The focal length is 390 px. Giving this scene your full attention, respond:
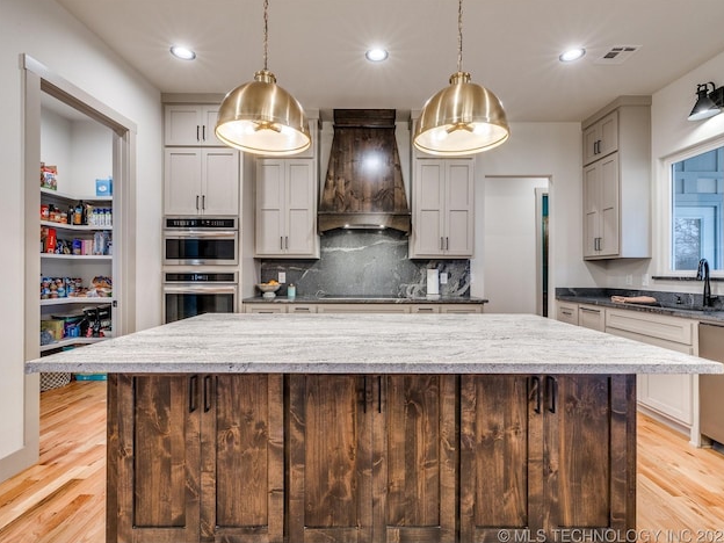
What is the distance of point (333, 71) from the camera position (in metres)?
3.42

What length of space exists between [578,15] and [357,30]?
152 cm

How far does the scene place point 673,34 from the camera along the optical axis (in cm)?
285

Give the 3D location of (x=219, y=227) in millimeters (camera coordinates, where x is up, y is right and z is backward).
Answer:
(430, -1407, -3877)

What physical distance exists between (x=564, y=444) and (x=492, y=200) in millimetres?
4651

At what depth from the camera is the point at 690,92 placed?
3.38 meters

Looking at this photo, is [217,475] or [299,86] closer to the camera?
[217,475]

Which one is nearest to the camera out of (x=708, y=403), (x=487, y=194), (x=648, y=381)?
(x=708, y=403)

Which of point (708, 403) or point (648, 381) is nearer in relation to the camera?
point (708, 403)

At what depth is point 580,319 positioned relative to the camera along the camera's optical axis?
159 inches

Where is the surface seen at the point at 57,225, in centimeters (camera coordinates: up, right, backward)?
(46, -304, -392)

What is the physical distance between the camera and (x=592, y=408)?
4.86 feet

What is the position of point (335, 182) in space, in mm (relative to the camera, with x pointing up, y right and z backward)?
(941, -276, -4148)

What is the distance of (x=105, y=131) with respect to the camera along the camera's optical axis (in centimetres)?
454

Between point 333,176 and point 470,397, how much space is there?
3.14 m

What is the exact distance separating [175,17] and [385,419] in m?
2.96

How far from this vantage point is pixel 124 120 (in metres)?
3.27

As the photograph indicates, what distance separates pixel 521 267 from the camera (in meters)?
5.66

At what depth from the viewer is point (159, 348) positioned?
145 cm

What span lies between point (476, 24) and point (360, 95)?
1.40 meters

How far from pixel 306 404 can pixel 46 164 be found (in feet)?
14.8

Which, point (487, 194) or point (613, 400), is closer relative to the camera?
point (613, 400)

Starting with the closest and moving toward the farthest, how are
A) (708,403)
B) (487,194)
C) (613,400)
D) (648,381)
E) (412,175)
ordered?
(613,400)
(708,403)
(648,381)
(412,175)
(487,194)
